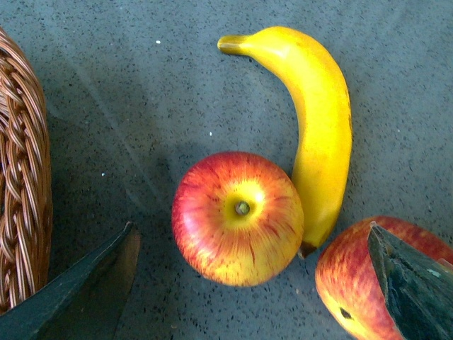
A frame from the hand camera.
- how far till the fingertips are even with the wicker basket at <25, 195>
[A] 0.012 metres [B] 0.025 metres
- [B] 0.025 metres
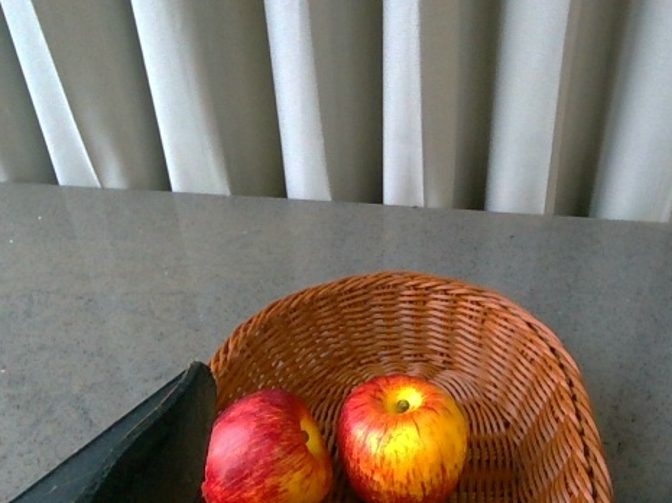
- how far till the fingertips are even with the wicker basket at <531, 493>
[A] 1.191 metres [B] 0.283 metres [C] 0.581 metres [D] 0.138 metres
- [D] 0.138 metres
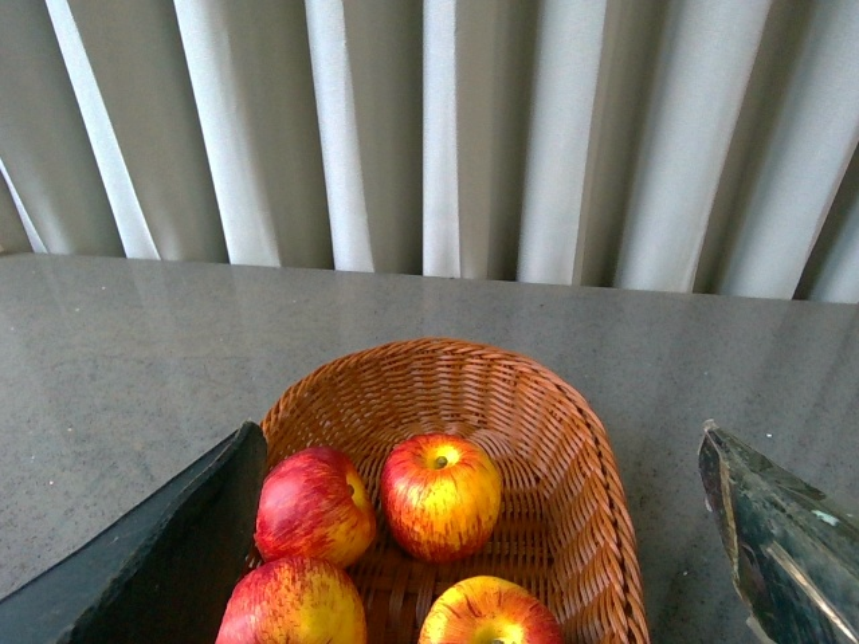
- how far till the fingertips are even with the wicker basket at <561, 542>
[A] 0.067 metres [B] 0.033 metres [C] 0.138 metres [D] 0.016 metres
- [C] 0.138 metres
